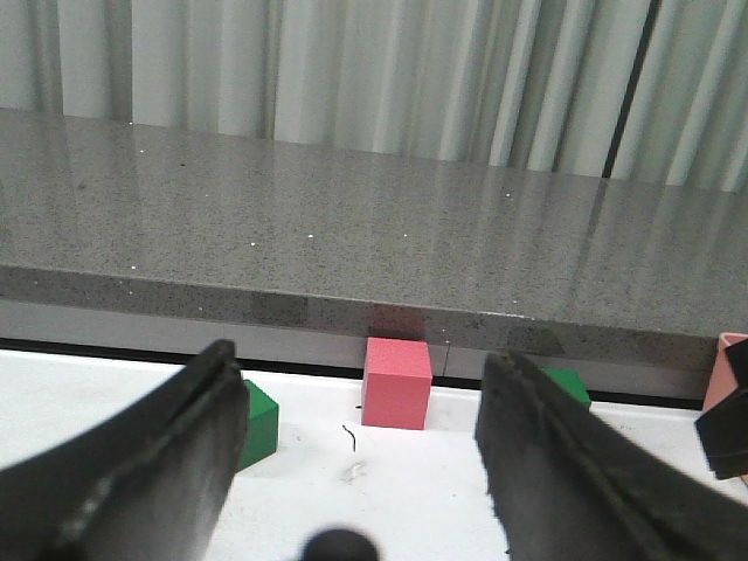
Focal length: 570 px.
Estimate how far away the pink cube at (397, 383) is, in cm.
53.7
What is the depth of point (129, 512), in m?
0.07
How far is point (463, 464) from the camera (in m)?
0.51
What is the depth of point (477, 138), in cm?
118.3
